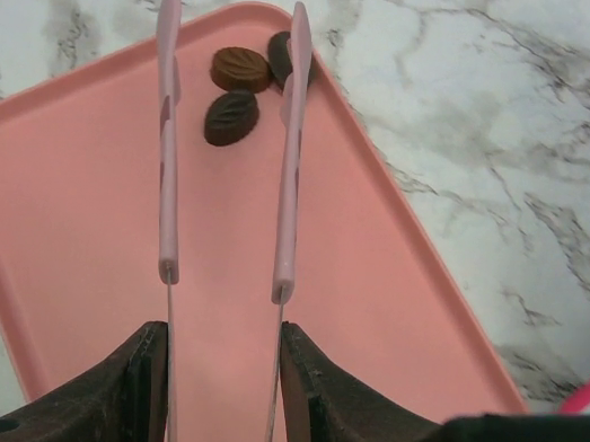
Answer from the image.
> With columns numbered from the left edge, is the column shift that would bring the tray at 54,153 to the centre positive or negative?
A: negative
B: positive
B
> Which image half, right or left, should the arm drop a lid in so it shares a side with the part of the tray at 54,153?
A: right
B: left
B
